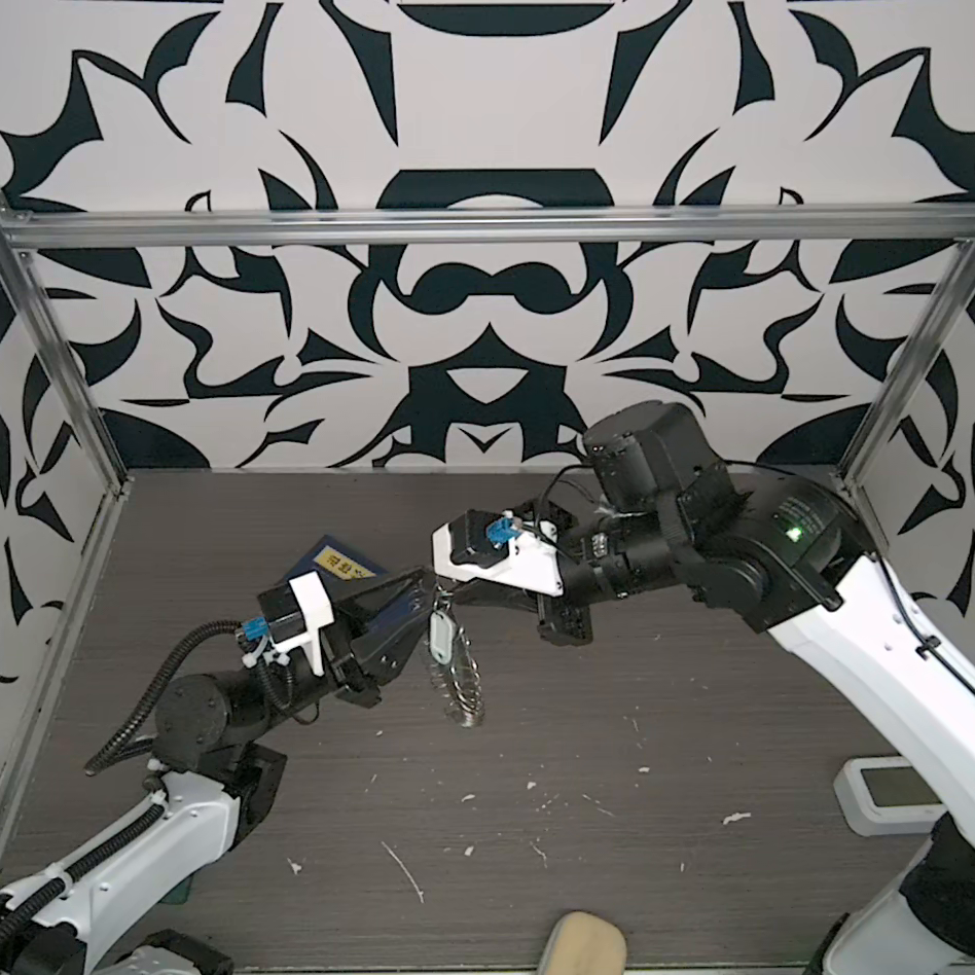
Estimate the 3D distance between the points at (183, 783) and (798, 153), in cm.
92.9
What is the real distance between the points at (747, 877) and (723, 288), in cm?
73.1
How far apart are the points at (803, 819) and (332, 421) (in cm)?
82.9
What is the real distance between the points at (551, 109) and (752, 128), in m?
0.23
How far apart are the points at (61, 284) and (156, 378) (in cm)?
17.5
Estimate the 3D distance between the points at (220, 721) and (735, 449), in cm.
97.6
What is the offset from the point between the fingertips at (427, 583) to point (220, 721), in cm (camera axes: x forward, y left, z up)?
-8.0, 14.4, -9.4
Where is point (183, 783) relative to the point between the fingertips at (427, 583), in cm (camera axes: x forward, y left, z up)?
-3.6, 18.5, -15.1
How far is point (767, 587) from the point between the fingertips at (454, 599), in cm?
25.3
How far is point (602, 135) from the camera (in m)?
0.89
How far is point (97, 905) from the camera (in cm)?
46.7
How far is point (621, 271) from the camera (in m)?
1.02
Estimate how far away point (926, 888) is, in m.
0.47
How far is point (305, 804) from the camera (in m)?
0.89
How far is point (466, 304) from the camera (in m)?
1.06
